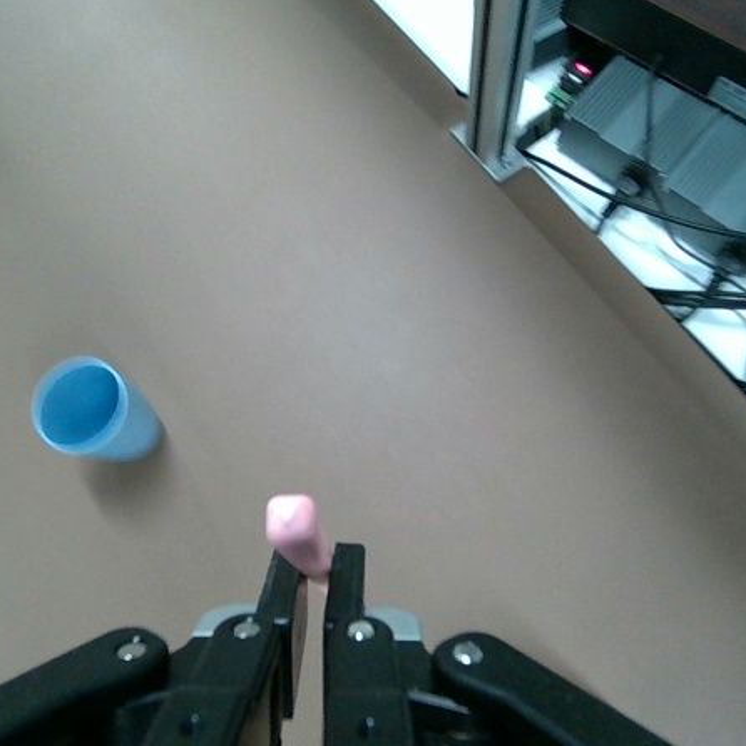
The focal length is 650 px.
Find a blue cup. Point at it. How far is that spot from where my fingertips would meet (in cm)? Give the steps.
Where the fingertips would meet: at (322, 582), depth ≈ 16.4 cm
Blue cup: at (87, 412), depth ≈ 58.5 cm
Forward = object depth - fingertip depth = 58.5 - 16.4 = 42.1 cm
Right of the fingertips ≈ -24.1 cm
Down from the fingertips ≈ -0.1 cm
Distance = sqrt(forward^2 + right^2 + down^2) = sqrt(42.1^2 + (-24.1)^2 + (-0.1)^2) = 48.5 cm
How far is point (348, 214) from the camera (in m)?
0.67
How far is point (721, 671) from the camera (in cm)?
50.9
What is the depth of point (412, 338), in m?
0.62
